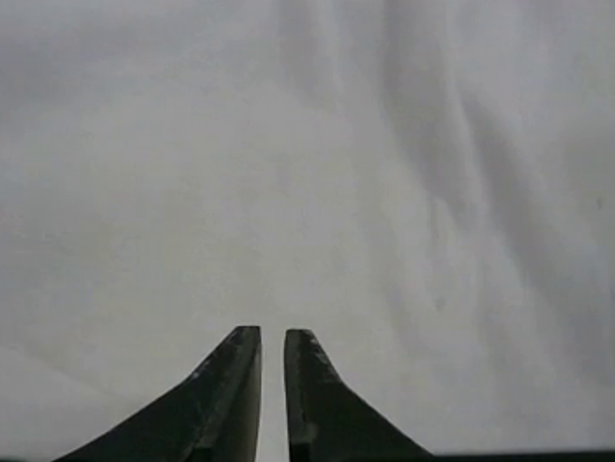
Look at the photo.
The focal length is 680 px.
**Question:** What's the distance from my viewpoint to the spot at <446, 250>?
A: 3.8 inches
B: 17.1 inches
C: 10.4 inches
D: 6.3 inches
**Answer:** C: 10.4 inches

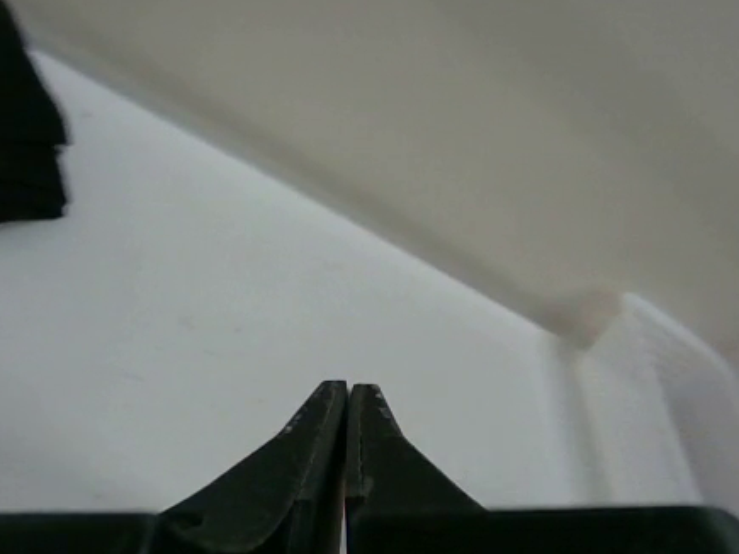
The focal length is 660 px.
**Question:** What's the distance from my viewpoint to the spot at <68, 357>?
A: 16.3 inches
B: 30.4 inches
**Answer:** A: 16.3 inches

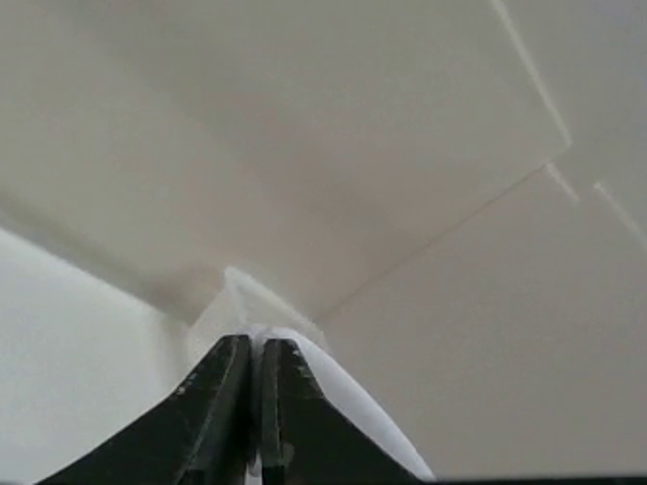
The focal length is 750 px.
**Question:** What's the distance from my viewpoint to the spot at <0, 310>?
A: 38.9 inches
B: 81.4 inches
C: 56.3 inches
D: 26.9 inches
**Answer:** D: 26.9 inches

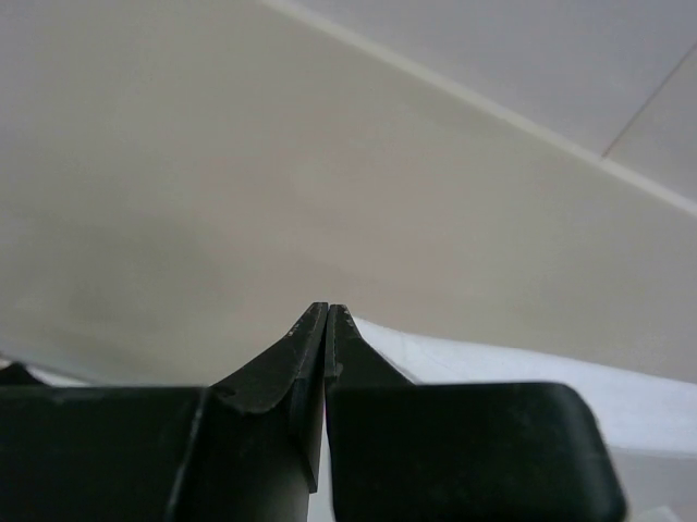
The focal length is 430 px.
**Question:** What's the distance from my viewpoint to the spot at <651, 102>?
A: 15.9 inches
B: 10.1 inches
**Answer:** A: 15.9 inches

